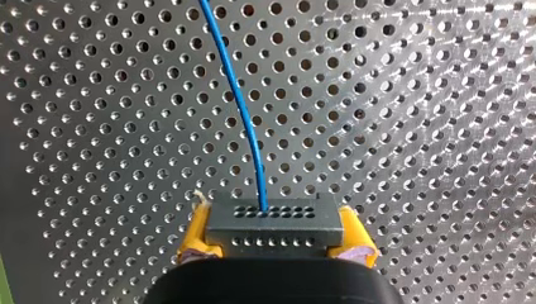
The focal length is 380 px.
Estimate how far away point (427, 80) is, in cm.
28.5
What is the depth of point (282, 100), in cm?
29.3
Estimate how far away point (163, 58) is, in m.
0.287
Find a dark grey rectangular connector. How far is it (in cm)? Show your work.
Pixel: (295, 231)
Edge pixels: (207, 224), (340, 224)
Apparent size = 340 - 207 = 133 px
True size ≈ 4.3 cm
Depth = focal length · true size / apparent size = 380 · 4.3 / 133 = 12.3 cm
